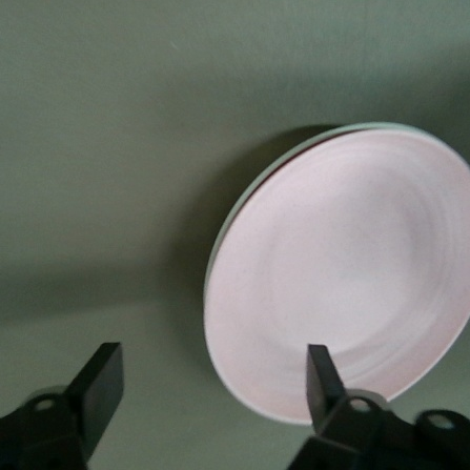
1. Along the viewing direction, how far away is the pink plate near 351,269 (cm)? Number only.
26
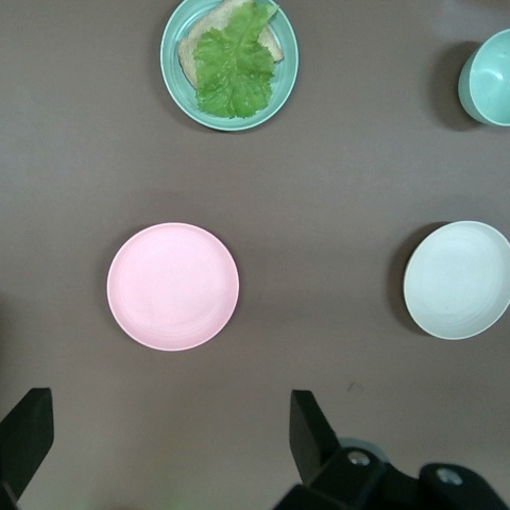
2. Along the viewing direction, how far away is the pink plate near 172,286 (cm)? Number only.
64
